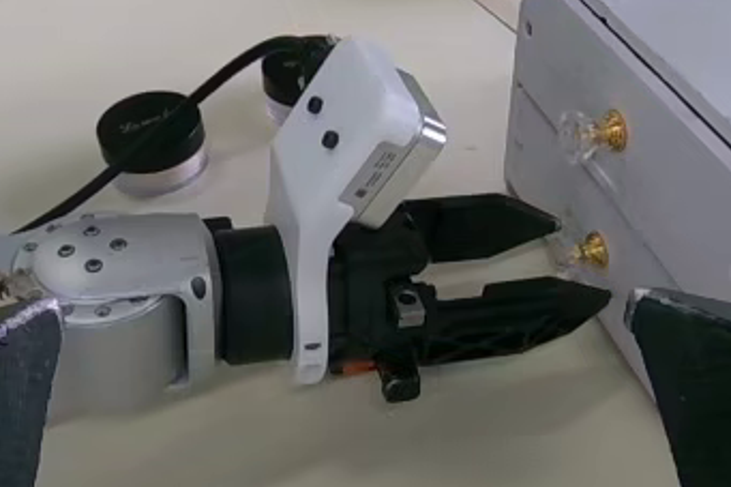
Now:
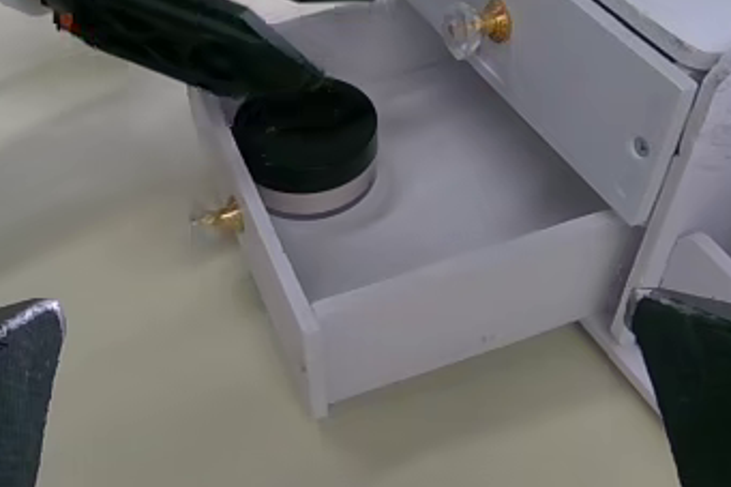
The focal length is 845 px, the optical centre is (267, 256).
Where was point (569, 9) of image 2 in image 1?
[681, 131]
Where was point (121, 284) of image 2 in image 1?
hidden
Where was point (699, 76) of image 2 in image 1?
out of view
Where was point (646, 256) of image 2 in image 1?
out of view
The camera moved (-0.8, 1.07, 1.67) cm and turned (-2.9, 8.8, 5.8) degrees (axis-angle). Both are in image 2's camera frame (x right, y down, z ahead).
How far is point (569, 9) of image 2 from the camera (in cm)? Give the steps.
Match in image 1: (681, 131)
Lens distortion: small
Corrected for the turn = (681, 131) rotated by (2.9, -8.8, -5.8) degrees = (518, 63)
Disparity in y = 63 - 9 = 54 px
Pixels from centre = 63 - 256 = -193 px
Depth = (focal length × move down - pixels from centre × move ahead) / disparity = (845 × 1.07 - (-193) × 1.67) / 54 = (904.15 - (-322.31)) / 54 = 1226.46 / 54 = 22.7 cm
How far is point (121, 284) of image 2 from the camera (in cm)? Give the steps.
Match in image 1: hidden, so can't triangulate
Depth by eye ≈ 31.4 cm
